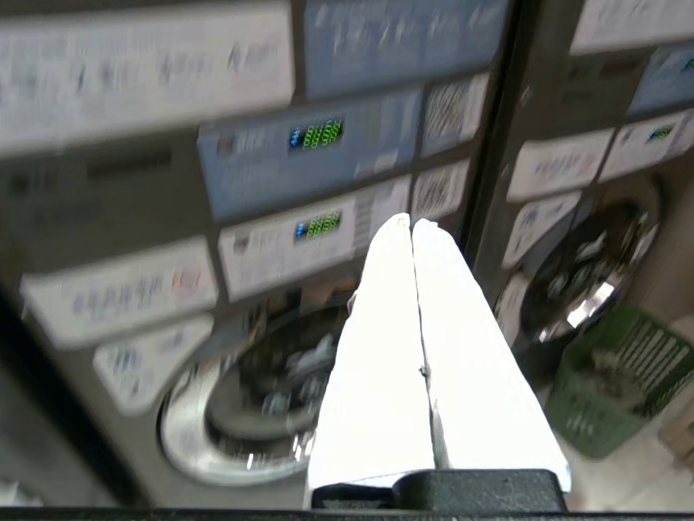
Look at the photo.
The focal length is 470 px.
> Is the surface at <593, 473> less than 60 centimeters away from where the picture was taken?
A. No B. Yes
A.
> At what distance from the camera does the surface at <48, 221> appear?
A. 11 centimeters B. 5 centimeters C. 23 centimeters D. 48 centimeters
D.
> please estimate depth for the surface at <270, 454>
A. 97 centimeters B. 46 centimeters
A.
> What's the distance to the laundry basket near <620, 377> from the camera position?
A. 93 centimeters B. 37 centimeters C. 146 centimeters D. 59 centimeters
C.
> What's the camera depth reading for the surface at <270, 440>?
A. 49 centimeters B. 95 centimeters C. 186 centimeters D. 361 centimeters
B.
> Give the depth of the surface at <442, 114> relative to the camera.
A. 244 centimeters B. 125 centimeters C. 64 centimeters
C.
